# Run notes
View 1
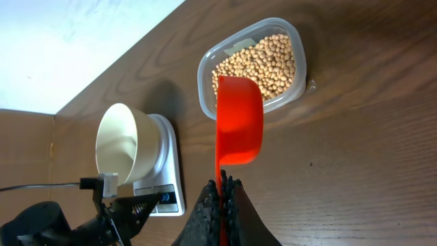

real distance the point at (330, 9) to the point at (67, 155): 99.6 cm
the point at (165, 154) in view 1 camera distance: 44.7 cm
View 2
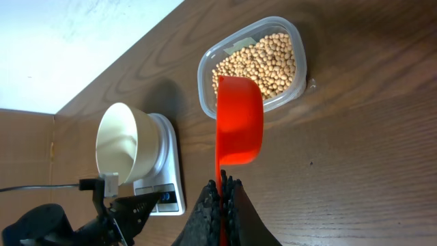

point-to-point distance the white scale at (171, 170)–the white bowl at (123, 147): 14.7 cm
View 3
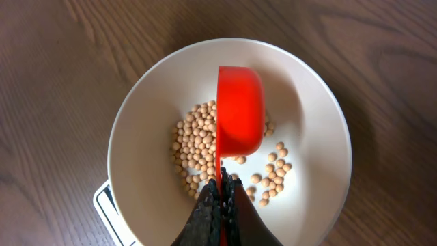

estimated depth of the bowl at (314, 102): 15.9 cm
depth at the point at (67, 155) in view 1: 88.3 cm
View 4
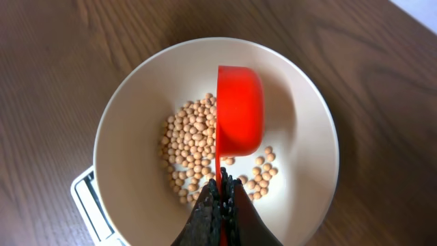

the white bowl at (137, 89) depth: 18.0 cm
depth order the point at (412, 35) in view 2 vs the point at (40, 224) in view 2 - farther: the point at (40, 224) in view 2
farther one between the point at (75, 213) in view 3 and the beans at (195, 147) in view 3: the point at (75, 213) in view 3
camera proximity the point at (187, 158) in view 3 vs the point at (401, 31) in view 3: the point at (187, 158) in view 3
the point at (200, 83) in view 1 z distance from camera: 34.8 cm
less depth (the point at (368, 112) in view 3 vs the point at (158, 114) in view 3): the point at (158, 114) in view 3
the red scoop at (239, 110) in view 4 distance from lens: 12.6 cm
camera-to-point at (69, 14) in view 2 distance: 50.7 cm
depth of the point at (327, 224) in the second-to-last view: 12.7 cm
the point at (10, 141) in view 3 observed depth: 30.8 cm
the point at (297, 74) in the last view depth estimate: 16.2 cm
